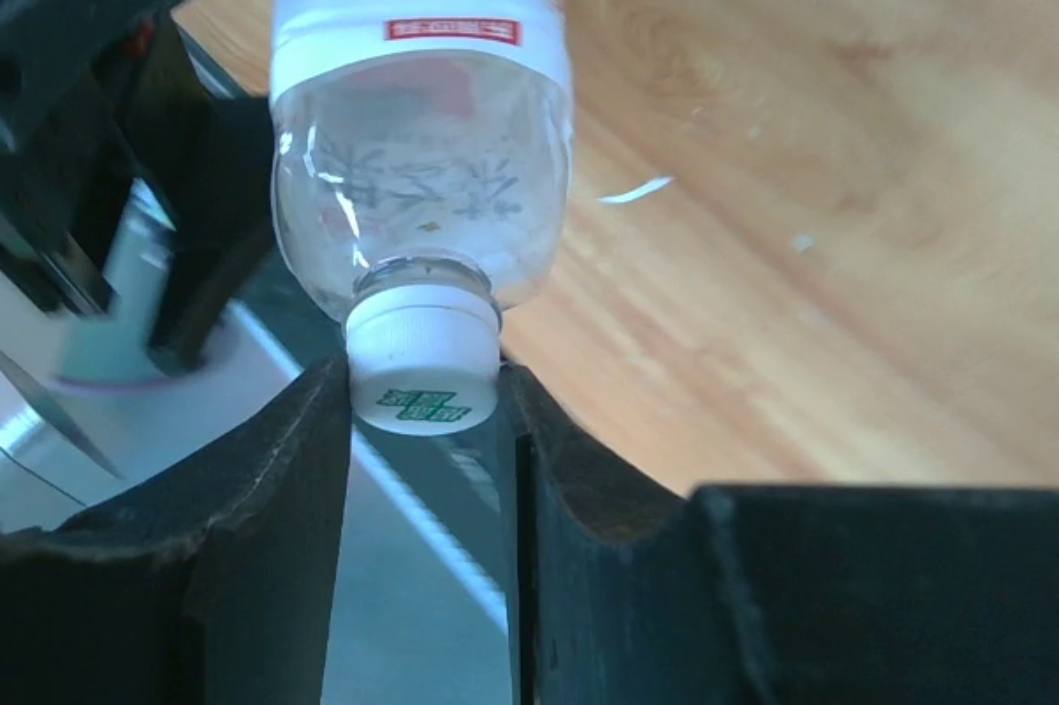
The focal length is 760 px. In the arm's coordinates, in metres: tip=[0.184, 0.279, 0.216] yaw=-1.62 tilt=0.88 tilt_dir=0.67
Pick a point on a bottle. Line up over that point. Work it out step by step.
Bottle: pixel (423, 127)
Going straight down, the gripper lands at: (423, 369)
Error right in the picture ≈ -0.012 m
Error up in the picture ≈ 0.045 m
Picture right, in the arm's axes = (cos(yaw), sin(yaw)) = (cos(-1.62), sin(-1.62)) = (-0.049, -0.999)
Picture up, in the arm's axes = (-sin(yaw), cos(yaw)) = (0.999, -0.049)
Move = error right * picture right + error up * picture up = -0.012 * (-0.049, -0.999) + 0.045 * (0.999, -0.049) = (0.046, 0.010) m
Target = tip + move = (0.184, 0.279) + (0.046, 0.010) = (0.230, 0.289) m
Distance to move = sqrt(0.046^2 + 0.010^2) = 0.047 m
Already lined up (within 0.02 m)? 0.047 >= 0.02, so no
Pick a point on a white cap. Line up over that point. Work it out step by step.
White cap: pixel (423, 363)
Going straight down, the gripper lands at: (423, 369)
Error right in the picture ≈ 0.005 m
Error up in the picture ≈ 0.004 m
Picture right, in the arm's axes = (cos(yaw), sin(yaw)) = (cos(-1.62), sin(-1.62)) = (-0.049, -0.999)
Picture up, in the arm's axes = (-sin(yaw), cos(yaw)) = (0.999, -0.049)
Move = error right * picture right + error up * picture up = 0.005 * (-0.049, -0.999) + 0.004 * (0.999, -0.049) = (0.004, -0.005) m
Target = tip + move = (0.184, 0.279) + (0.004, -0.005) = (0.188, 0.274) m
Distance to move = sqrt(0.004^2 + (-0.005)^2) = 0.006 m
Already lined up (within 0.02 m)? 0.006 < 0.02, so yes
